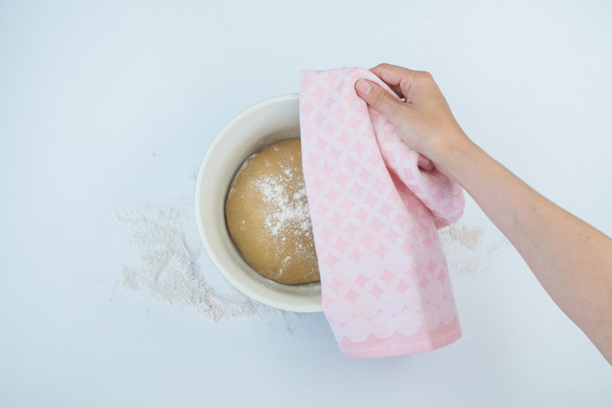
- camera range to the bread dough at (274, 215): 0.54 metres
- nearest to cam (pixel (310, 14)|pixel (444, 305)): pixel (444, 305)
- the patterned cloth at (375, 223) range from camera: 0.49 metres
